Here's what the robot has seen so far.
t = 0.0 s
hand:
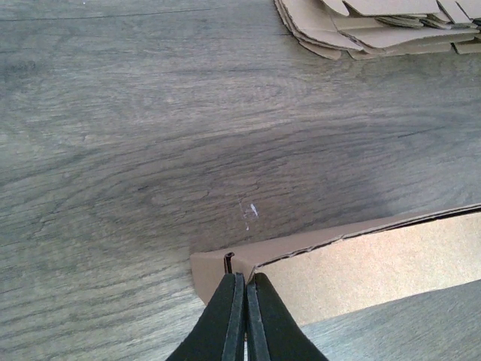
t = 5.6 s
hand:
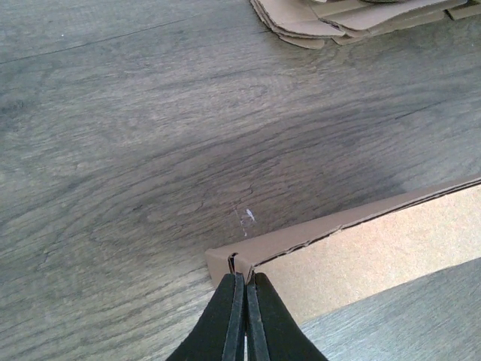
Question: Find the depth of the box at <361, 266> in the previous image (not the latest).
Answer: about 112 mm

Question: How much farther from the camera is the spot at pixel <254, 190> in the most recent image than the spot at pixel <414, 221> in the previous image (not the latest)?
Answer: 137 mm

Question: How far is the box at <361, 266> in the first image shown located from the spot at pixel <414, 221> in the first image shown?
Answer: about 34 mm

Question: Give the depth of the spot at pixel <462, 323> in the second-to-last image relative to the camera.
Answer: about 275 mm

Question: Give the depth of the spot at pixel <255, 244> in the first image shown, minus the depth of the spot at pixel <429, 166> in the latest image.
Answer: -70 mm

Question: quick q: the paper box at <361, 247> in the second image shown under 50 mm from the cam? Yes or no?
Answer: no

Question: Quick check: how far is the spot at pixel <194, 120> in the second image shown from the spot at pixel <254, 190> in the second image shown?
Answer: about 86 mm

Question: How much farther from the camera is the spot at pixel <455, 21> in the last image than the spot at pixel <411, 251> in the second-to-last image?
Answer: 250 mm

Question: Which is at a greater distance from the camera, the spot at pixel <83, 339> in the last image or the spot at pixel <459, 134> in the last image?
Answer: the spot at pixel <459, 134> in the last image

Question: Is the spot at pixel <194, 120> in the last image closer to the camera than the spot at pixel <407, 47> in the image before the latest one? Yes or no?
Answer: yes

